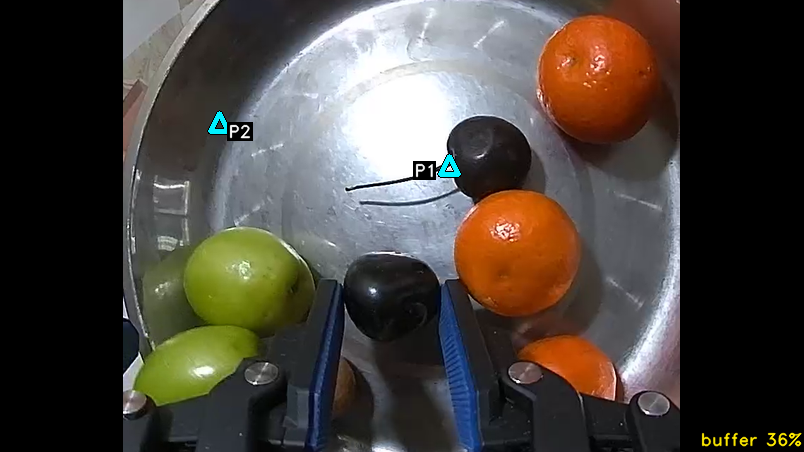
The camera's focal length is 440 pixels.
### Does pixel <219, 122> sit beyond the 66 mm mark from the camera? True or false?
True.

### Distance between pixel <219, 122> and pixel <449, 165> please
Approximately 97 mm.

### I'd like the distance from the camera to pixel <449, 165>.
Approximately 136 mm.

